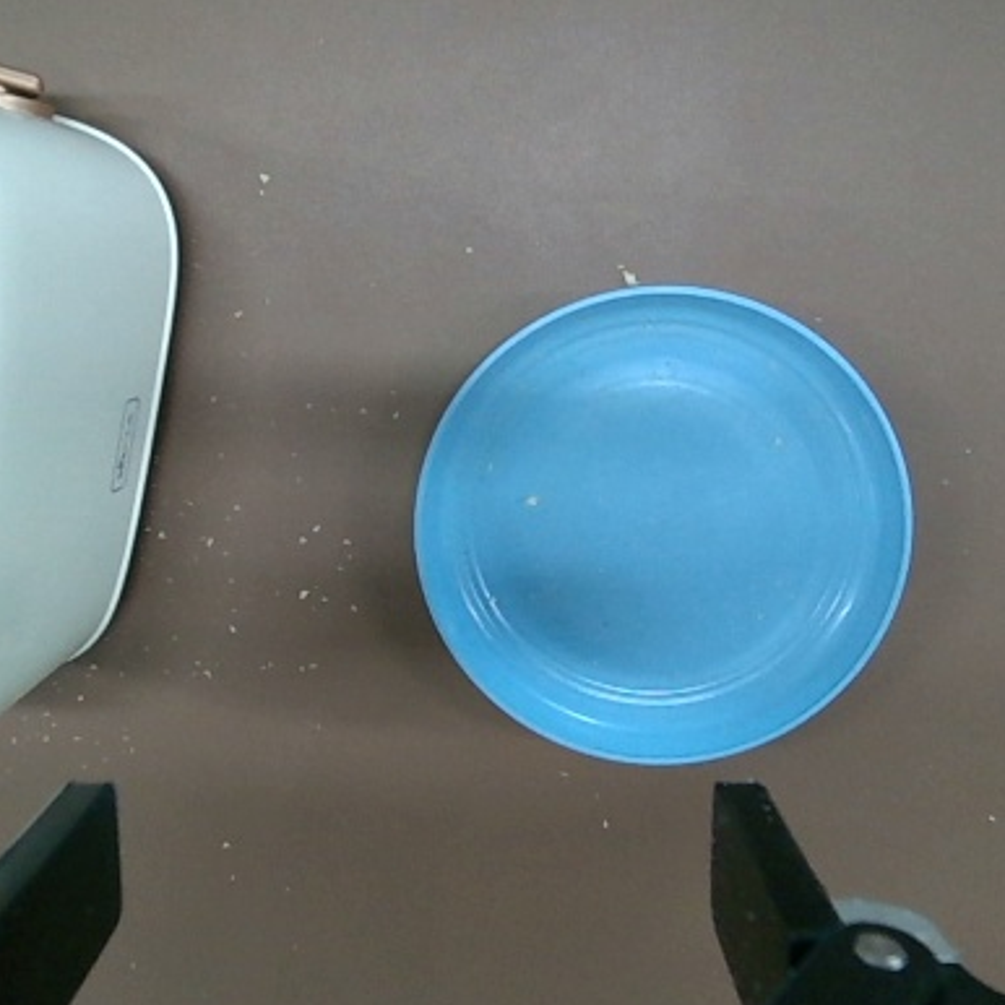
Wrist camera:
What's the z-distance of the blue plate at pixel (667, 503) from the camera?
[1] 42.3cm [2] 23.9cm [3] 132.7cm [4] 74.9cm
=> 1
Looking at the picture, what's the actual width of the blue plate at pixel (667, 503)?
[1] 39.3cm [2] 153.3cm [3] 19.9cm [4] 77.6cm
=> 3
